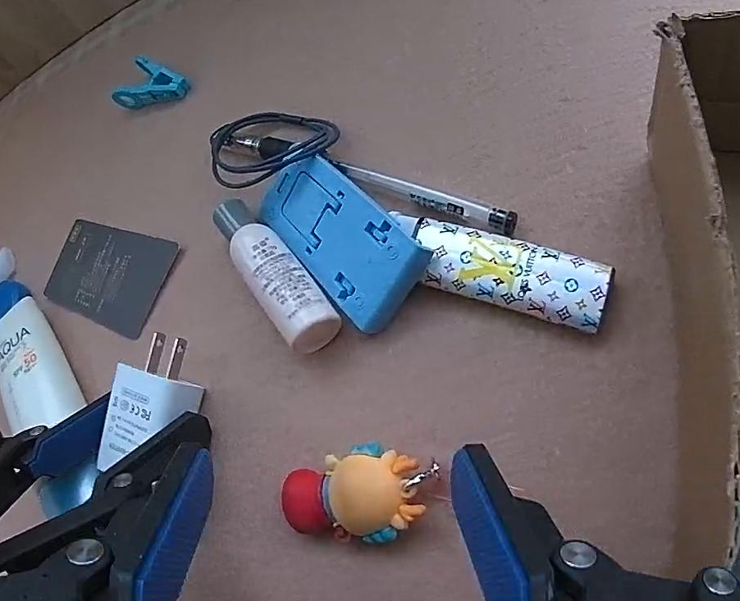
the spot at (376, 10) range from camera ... 22 cm
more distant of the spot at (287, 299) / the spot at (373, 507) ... the spot at (287, 299)
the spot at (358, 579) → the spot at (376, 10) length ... 25 cm
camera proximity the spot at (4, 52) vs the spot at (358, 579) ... the spot at (358, 579)
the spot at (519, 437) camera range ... 15 cm
